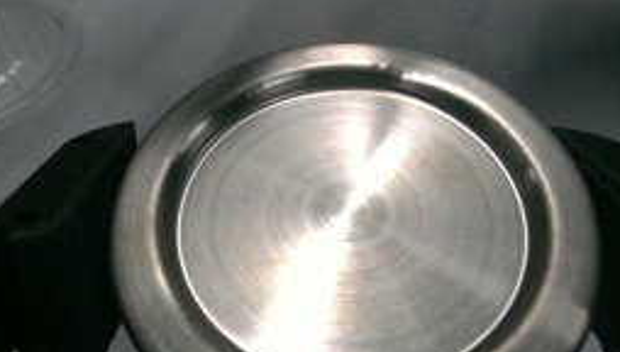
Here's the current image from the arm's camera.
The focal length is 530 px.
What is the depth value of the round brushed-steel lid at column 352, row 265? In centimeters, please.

7.7 centimeters

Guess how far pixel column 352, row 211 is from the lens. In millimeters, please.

82 millimeters

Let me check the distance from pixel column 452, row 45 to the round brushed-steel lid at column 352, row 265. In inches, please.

7.7 inches

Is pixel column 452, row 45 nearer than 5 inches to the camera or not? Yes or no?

no

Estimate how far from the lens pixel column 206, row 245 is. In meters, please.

0.080 meters

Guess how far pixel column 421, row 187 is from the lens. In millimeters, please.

84 millimeters

